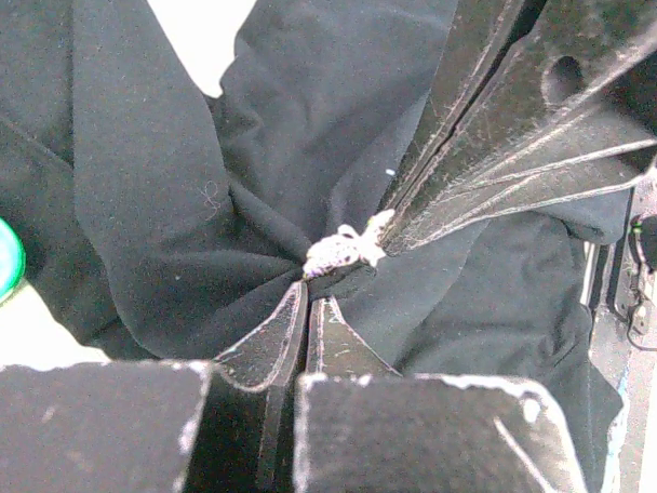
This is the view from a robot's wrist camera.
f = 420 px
How far away from the viewer does pixel <197, 31> sit?
(a) 2.1 inches
(b) 10.2 inches
(c) 1.0 inches
(d) 4.7 inches
=> b
Looking at this photo, what's the depth of pixel <208, 70>?
(a) 6.7 inches
(b) 10.2 inches
=> b
Is pixel <570, 290> or pixel <224, 262> the nearer one?
(a) pixel <224, 262>
(b) pixel <570, 290>
=> a
Work out how far pixel <149, 22> is from pixel <224, 262>.
(a) 8.1 inches
(b) 5.1 inches
=> b
How much distance separates the camera from pixel <254, 239>?
(a) 4.3 inches
(b) 9.1 inches
=> b
Give the depth of pixel <149, 22> relative to the camera.
(a) 17.0 inches
(b) 8.4 inches
(c) 11.9 inches
(d) 5.9 inches
=> b
